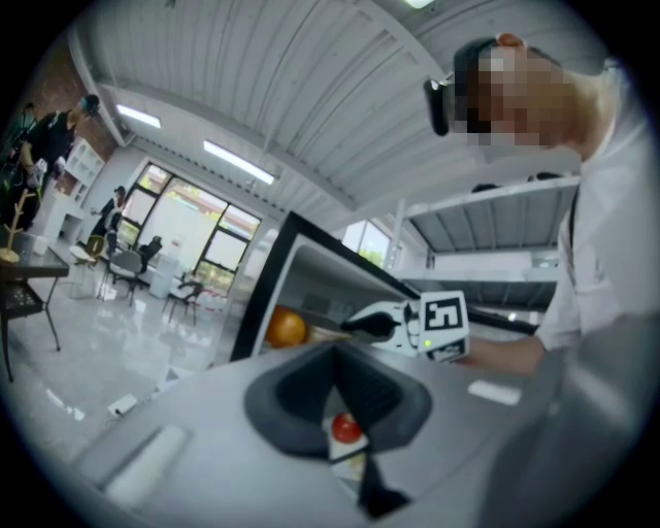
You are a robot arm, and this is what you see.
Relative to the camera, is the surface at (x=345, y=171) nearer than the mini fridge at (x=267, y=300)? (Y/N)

N

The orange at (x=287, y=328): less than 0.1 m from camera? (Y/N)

N

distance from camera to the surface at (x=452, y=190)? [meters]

The camera is 1.41 m from the surface at (x=452, y=190).

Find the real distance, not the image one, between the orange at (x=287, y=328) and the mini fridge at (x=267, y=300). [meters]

About 0.06 m, straight-line.

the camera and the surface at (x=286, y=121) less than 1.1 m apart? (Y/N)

N

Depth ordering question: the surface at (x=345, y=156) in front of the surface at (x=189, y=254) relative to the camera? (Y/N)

Y

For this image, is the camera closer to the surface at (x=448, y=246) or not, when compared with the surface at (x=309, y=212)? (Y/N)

Y

